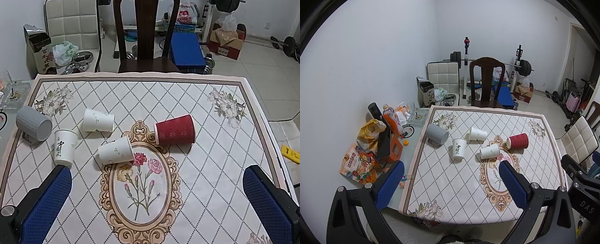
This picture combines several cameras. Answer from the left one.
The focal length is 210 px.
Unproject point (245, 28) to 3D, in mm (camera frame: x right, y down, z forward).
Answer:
(1179, -1151, 2152)

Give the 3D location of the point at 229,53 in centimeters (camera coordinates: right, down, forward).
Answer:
(90.3, -77.2, 210.3)

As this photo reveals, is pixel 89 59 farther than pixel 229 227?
Yes

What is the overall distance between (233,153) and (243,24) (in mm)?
2428

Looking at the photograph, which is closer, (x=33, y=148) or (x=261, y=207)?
(x=261, y=207)

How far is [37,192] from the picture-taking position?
8.4cm

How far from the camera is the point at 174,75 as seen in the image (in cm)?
79.2

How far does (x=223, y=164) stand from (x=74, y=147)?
0.426 m

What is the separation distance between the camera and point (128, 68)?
1.352 m

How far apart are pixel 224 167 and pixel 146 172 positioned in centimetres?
22.3

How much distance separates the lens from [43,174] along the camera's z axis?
515 millimetres

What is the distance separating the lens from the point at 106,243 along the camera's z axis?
0.420 metres

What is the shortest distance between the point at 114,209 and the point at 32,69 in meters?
1.107

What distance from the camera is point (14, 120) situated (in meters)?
0.624

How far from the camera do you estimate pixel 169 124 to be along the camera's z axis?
1.845ft

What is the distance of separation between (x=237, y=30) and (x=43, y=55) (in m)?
1.989

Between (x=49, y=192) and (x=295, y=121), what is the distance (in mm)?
1319

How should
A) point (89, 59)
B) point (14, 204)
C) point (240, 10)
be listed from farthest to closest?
point (240, 10) > point (89, 59) > point (14, 204)

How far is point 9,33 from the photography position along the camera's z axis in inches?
32.29

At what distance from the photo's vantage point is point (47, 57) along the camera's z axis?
1.082 meters

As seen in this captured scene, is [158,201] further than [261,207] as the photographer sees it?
Yes

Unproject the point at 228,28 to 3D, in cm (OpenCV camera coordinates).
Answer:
(85.0, -100.6, 193.0)

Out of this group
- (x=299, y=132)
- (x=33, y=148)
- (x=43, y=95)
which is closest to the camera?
(x=33, y=148)
